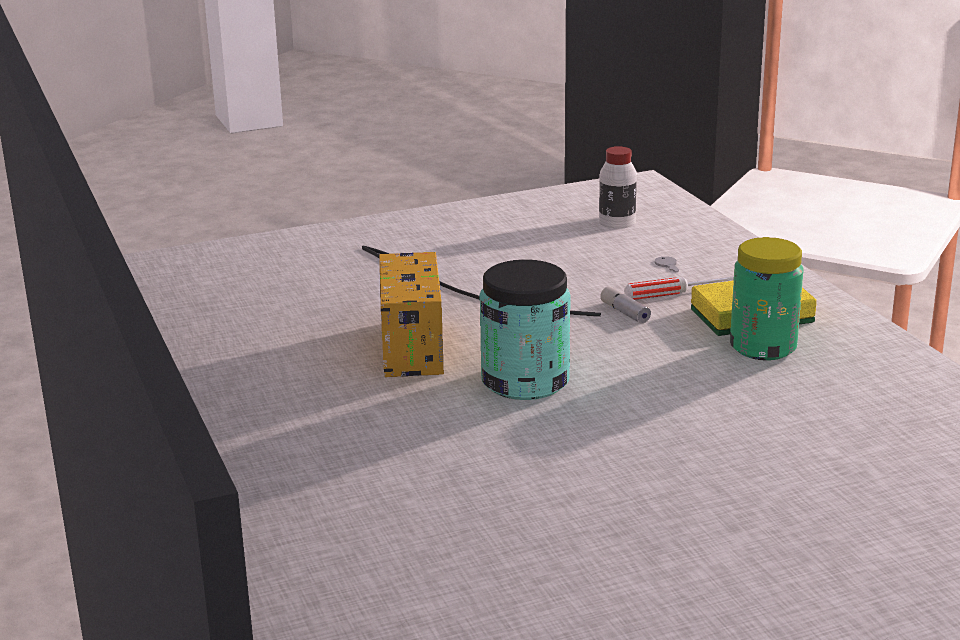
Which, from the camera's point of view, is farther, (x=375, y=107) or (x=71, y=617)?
(x=375, y=107)

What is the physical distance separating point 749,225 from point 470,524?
163.8 cm

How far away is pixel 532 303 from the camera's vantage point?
133.8 cm

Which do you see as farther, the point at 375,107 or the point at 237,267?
the point at 375,107

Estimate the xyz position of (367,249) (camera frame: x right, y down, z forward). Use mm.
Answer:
(-131, -82, 1716)

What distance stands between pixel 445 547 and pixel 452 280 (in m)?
0.53

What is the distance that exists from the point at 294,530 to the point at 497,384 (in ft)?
0.91

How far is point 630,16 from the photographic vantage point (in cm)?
369.2

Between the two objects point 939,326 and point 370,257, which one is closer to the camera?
point 370,257

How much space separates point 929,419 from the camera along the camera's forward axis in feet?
4.38

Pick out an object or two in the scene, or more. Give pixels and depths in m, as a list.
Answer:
- screwdriver (664,287): 1.581 m
- box (411,314): 1.402 m

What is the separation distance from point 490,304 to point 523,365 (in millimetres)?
65

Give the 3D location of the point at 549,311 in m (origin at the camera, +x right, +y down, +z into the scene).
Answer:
(0.064, -0.008, 1.343)

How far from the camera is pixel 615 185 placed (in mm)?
1748

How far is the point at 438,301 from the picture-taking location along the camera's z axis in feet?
4.59

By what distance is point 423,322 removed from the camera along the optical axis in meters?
1.41

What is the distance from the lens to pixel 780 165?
4386 millimetres

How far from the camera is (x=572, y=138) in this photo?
4149 millimetres
